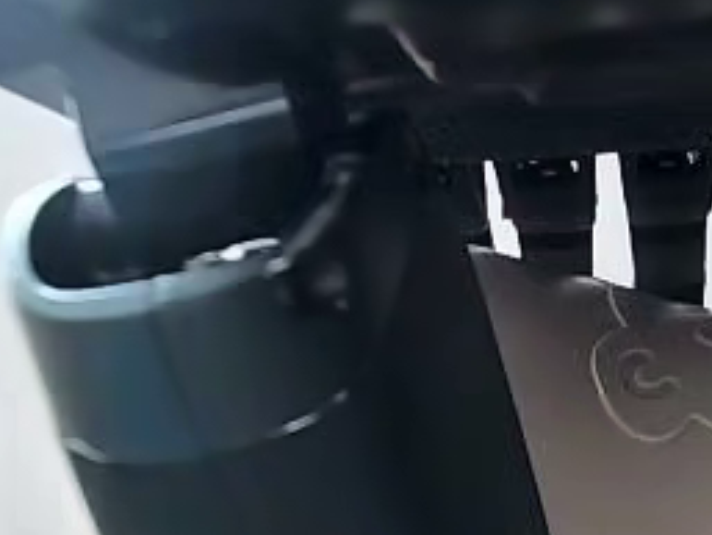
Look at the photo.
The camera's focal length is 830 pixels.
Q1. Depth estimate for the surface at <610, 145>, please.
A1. I'd say 7.2 cm.

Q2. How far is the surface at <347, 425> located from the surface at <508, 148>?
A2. Best guess: 3.1 cm.

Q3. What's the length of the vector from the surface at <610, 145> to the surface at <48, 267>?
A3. It's about 4.5 cm.

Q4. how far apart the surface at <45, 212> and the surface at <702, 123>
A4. Somewhere around 5.0 cm.

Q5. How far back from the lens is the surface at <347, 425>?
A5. The camera is 5.8 cm from the surface at <347, 425>.

